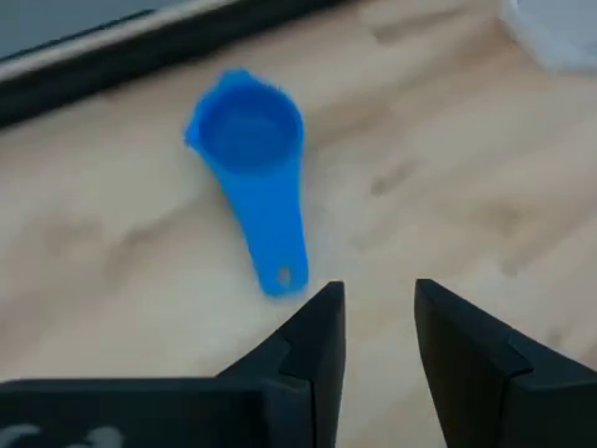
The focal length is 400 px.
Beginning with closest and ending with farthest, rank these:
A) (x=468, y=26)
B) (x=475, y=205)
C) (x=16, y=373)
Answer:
1. (x=16, y=373)
2. (x=475, y=205)
3. (x=468, y=26)

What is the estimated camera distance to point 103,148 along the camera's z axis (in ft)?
0.945

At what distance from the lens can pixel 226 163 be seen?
10.82 inches

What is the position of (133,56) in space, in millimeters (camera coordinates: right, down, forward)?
(-115, -118, 296)

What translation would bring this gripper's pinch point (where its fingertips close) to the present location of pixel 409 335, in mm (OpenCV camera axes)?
(51, 53, 150)

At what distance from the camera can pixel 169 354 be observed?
0.810ft

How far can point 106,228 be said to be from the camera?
0.270 metres

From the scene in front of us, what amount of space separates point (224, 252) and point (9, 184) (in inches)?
5.60

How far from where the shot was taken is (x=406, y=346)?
0.255m

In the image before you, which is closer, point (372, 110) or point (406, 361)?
point (406, 361)

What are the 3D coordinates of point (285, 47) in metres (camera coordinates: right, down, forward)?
(-0.010, -0.141, 0.326)

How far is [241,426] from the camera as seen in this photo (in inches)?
1.46

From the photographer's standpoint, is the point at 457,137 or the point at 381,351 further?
the point at 457,137

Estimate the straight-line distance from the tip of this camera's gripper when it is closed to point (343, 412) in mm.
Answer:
163

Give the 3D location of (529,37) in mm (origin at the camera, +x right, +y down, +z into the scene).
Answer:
(205, -166, 337)

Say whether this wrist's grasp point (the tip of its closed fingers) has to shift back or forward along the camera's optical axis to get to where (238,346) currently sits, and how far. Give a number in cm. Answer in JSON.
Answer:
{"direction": "forward", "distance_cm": 14.2}

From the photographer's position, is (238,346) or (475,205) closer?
(238,346)

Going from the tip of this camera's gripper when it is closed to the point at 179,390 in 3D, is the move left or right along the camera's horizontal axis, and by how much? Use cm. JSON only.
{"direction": "left", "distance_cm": 3.2}

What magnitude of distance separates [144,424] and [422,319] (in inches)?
2.79

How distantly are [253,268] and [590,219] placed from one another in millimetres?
262

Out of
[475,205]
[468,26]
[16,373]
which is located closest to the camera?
[16,373]

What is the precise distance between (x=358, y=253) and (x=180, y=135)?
150 millimetres

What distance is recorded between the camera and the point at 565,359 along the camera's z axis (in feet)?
0.194

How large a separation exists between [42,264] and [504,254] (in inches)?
12.00

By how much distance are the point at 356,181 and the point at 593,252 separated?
0.628 feet

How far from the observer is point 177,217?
0.275 metres

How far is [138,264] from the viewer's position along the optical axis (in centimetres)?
26.3
